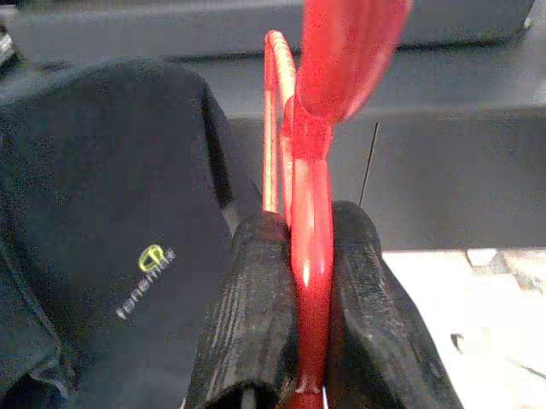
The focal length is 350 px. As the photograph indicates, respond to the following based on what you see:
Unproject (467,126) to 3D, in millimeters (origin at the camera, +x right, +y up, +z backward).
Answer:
(252, 102, -458)

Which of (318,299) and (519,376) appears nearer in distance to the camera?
(318,299)

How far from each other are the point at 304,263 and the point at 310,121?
0.087ft

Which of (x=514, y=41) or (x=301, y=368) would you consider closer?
(x=301, y=368)

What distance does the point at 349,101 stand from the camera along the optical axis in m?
0.06

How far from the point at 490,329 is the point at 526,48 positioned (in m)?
0.61

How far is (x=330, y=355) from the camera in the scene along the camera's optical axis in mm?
64

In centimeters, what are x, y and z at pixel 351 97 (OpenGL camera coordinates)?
(1.3, 1.8, -6.0)

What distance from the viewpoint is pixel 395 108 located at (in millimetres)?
453

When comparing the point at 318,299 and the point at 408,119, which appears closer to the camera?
the point at 318,299

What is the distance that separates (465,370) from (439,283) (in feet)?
0.68

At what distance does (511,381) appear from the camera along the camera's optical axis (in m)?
0.74

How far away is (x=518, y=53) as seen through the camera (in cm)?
53.6

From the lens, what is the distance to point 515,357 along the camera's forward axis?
77.3 centimetres

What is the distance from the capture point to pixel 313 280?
6.5 cm

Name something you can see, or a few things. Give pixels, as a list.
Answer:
- red hanger [311,256]
- black garment [103,214]

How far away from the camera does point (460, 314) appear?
0.84m

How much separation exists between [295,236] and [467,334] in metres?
0.91
